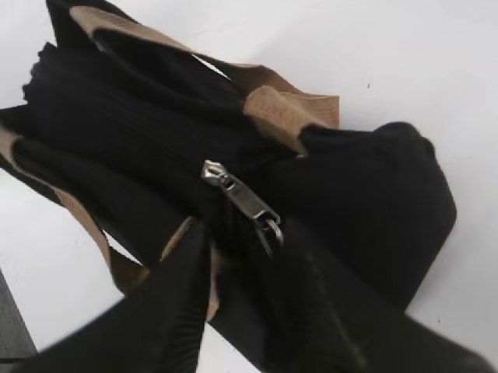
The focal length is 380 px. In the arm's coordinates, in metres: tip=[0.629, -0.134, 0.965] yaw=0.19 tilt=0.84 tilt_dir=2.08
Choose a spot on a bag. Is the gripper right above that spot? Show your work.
Bag: pixel (292, 295)
Where the gripper would land: (323, 286)
Gap right in the image: about 0.016 m (measured in the arm's xy plane; from this camera angle, the point appears left of the landing spot)
Gap up in the image: about -0.014 m
Image right, in the arm's axes = (cos(yaw), sin(yaw)) = (cos(0.19), sin(0.19)) = (0.982, 0.189)
Image up, in the arm's axes = (-sin(yaw), cos(yaw)) = (-0.189, 0.982)
Move = gap right * image right + gap up * image up = 0.016 * (0.982, 0.189) + (-0.014) * (-0.189, 0.982) = (0.018, -0.011) m
New position = tip + move = (0.629, -0.134) + (0.018, -0.011) = (0.647, -0.145) m
Distance to move = sqrt(0.018^2 + (-0.011)^2) = 0.021 m
Lined up (within 0.02 m)? 0.021 >= 0.02, so no
